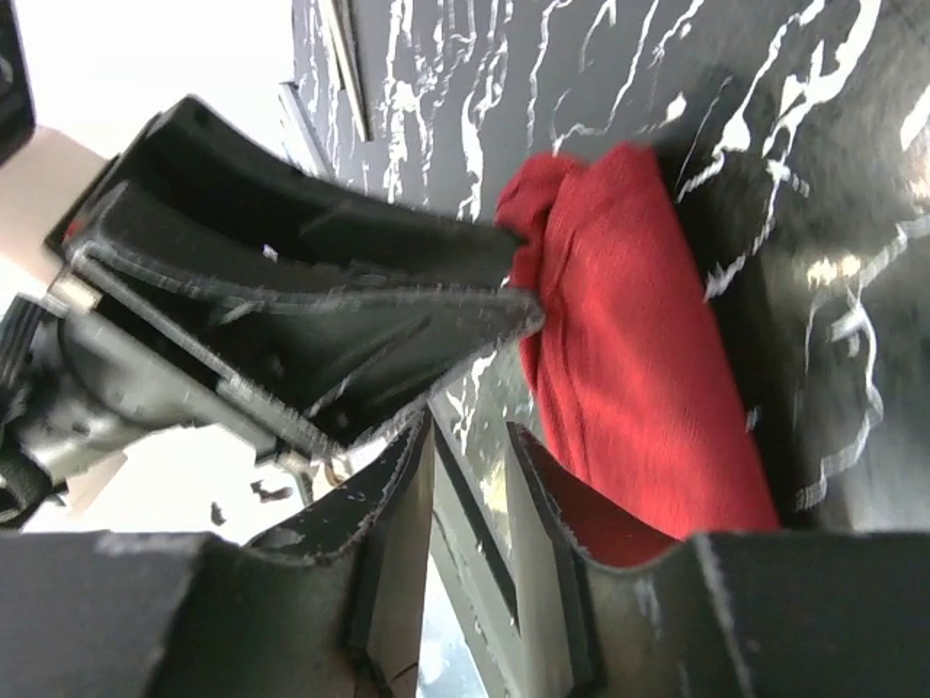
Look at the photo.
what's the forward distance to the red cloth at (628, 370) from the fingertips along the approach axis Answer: 0.7 inches
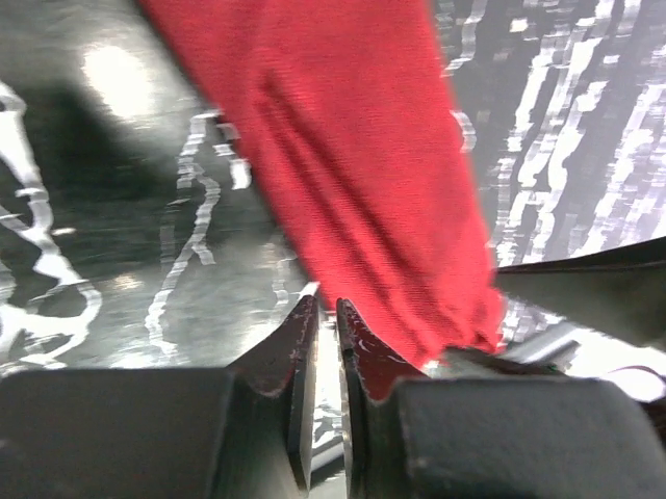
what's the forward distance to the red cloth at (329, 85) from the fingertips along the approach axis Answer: 2.6 inches
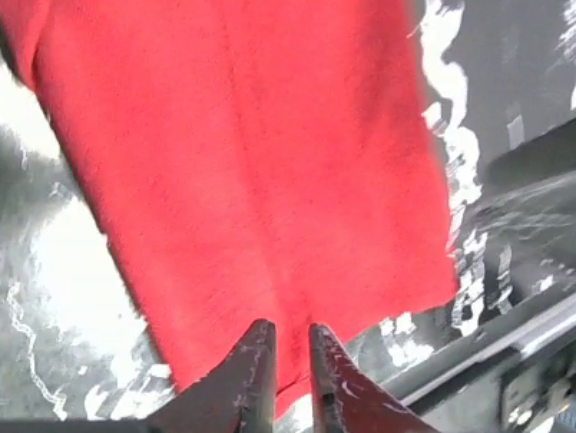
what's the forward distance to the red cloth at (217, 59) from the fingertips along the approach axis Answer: 4.9 inches
